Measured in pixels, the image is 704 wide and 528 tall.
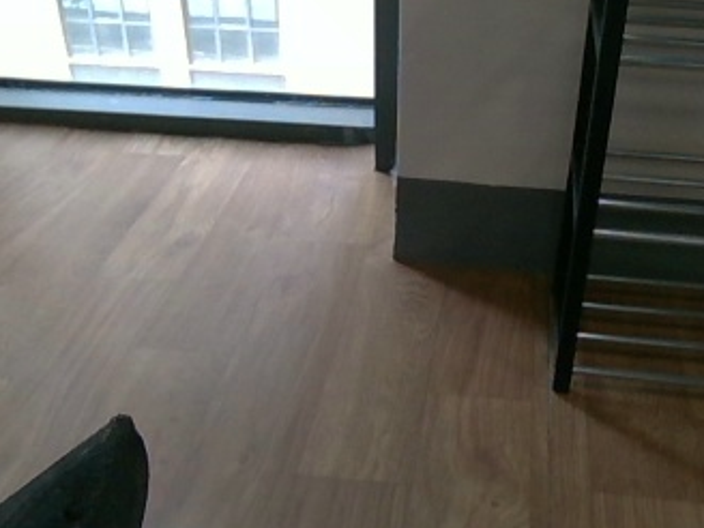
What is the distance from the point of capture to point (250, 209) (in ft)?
3.948

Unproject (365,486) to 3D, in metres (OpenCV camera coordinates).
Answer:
(0.013, 0.194, 0.751)

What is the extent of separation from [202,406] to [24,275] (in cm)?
35.5

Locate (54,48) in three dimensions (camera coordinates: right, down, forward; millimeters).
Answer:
(-553, -403, 1637)

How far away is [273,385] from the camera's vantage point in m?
0.864

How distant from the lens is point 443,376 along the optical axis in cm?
87.4

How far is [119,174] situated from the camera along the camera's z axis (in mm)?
1303

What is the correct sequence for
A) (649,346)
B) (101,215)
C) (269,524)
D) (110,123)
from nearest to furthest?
(269,524), (649,346), (101,215), (110,123)

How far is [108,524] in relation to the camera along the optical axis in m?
0.089

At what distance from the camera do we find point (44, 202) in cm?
122.9

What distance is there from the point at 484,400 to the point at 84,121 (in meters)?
0.958

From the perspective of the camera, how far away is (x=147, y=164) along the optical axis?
1.334 metres

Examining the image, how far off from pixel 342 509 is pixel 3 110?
3.557 ft

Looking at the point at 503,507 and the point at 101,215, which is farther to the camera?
the point at 101,215

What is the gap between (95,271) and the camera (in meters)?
1.065

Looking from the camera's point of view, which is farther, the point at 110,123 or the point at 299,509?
the point at 110,123

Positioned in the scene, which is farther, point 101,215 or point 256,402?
point 101,215

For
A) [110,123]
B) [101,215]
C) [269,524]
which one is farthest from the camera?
[110,123]

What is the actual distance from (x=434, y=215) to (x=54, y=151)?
660mm

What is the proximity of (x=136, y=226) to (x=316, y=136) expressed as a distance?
0.400 metres

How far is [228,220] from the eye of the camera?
3.866 ft

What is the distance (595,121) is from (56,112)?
104.5 cm

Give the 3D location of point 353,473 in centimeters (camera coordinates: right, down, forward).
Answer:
(0.2, 18.6, 76.3)
